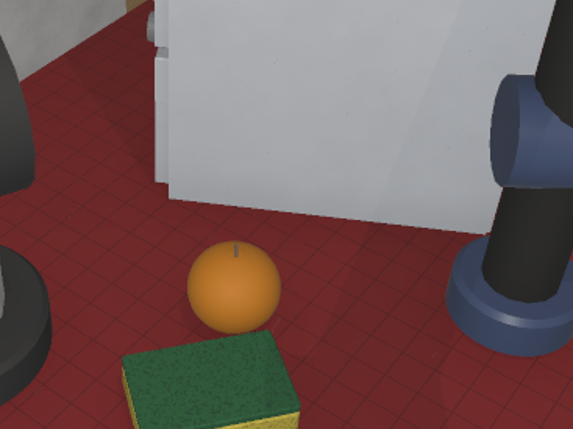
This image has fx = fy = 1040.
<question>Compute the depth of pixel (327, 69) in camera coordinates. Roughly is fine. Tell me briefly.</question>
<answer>0.70 meters.</answer>
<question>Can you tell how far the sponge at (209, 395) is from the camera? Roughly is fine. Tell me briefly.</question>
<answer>It's about 0.62 meters away.</answer>
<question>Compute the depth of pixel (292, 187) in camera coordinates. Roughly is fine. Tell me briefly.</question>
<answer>I'd say 0.77 meters.</answer>
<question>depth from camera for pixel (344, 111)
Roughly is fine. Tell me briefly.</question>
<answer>About 0.72 meters.</answer>
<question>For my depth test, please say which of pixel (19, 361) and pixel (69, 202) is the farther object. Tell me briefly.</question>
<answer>Pixel (69, 202), by depth.</answer>
